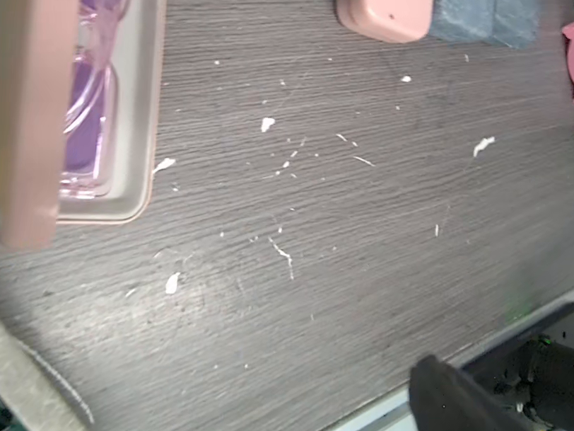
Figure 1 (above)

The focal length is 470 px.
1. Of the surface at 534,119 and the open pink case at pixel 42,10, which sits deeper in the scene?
The surface at 534,119.
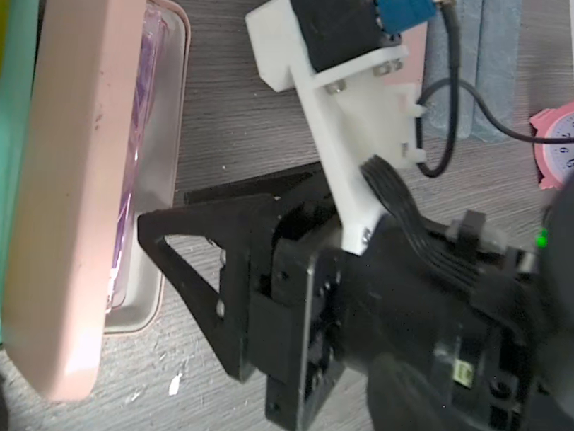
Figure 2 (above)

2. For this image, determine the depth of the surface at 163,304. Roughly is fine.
About 27 centimeters.
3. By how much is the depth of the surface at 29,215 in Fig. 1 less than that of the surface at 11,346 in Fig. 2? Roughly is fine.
4 centimeters.
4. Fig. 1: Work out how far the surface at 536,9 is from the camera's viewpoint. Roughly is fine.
About 42 centimeters.
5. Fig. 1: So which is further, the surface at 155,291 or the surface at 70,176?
The surface at 155,291.
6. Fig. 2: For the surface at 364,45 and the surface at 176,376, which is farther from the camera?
The surface at 176,376.
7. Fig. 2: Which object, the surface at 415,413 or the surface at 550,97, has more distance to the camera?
The surface at 550,97.
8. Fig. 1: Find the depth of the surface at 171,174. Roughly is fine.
About 25 centimeters.
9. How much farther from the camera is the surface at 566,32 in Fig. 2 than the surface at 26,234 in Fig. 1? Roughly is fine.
51 centimeters.
